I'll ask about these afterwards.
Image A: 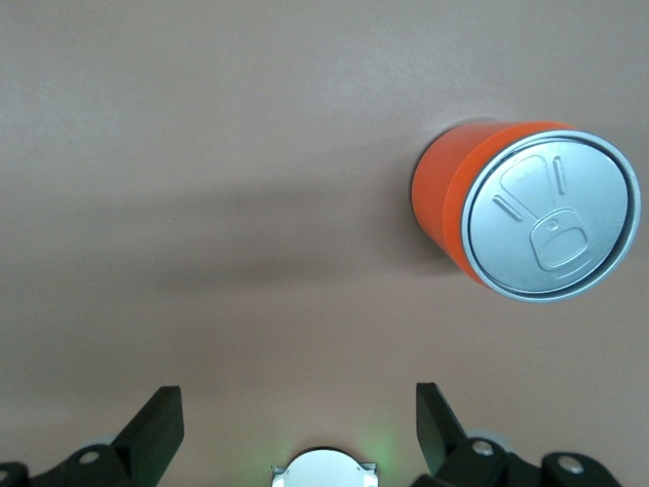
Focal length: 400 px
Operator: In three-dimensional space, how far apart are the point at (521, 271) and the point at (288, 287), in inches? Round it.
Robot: 13
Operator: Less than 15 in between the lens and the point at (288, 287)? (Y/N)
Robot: N
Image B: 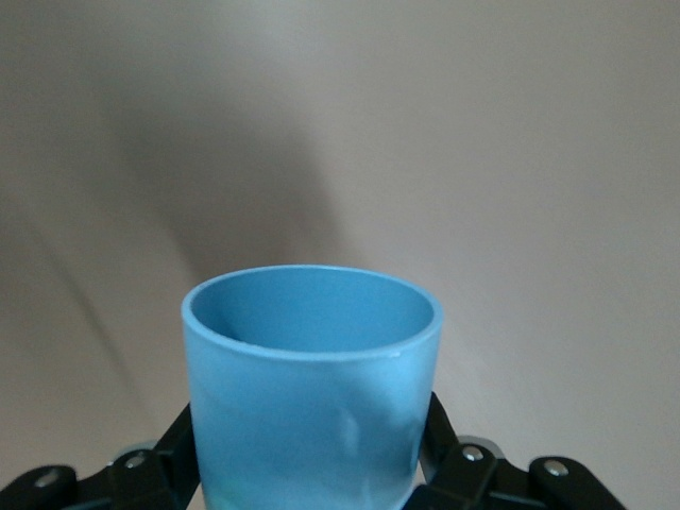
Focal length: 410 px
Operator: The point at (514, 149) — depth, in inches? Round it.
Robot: 10
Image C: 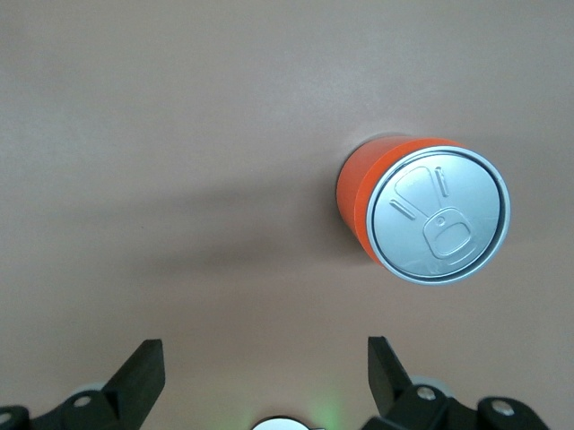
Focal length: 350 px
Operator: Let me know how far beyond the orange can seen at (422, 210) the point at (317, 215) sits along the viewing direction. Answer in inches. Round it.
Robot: 8
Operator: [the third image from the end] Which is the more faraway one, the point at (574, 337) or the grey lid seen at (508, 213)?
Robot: point at (574, 337)
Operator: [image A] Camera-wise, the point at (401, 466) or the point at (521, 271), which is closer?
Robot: point at (521, 271)
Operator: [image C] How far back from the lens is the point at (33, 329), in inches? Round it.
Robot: 26
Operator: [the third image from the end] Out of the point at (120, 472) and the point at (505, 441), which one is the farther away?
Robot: point at (505, 441)
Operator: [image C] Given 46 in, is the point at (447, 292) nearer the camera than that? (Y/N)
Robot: Y
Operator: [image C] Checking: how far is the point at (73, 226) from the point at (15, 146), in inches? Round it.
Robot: 6
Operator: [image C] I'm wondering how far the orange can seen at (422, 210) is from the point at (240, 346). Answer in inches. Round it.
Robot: 18
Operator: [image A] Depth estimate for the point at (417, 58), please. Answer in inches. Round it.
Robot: 20
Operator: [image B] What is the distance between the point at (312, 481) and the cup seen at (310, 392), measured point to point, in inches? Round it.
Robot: 1
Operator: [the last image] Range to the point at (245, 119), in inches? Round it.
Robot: 22
